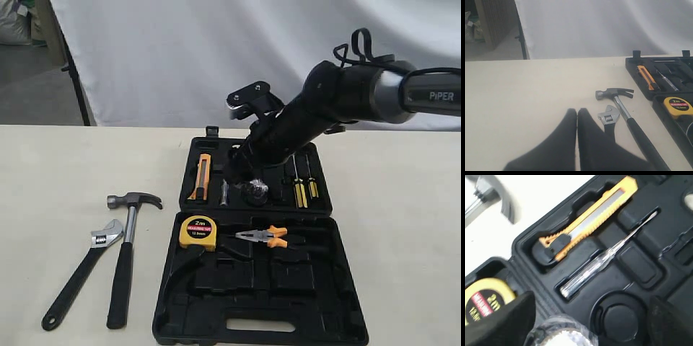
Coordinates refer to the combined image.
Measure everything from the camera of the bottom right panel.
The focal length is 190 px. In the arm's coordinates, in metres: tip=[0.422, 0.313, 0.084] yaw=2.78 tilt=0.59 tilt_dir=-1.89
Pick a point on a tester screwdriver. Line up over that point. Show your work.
Tester screwdriver: at (607, 257)
Going straight down, the gripper lands at: (589, 310)
Gap right in the image ~ 0.019 m
Gap up in the image ~ 0.057 m
Image right, in the arm's axes = (cos(yaw), sin(yaw)) = (cos(2.78), sin(2.78)) = (-0.935, 0.354)
Image up, in the arm's axes = (-sin(yaw), cos(yaw)) = (-0.354, -0.935)
Move = gap right * image right + gap up * image up = 0.019 * (-0.935, 0.354) + 0.057 * (-0.354, -0.935) = (-0.038, -0.047) m
Goal = tip + move = (0.422, 0.313) + (-0.038, -0.047) = (0.384, 0.266) m
Length of the move = sqrt((-0.038)**2 + (-0.047)**2) = 0.060 m
Lined up already (within 0.02 m)? 0.060 >= 0.02, so no
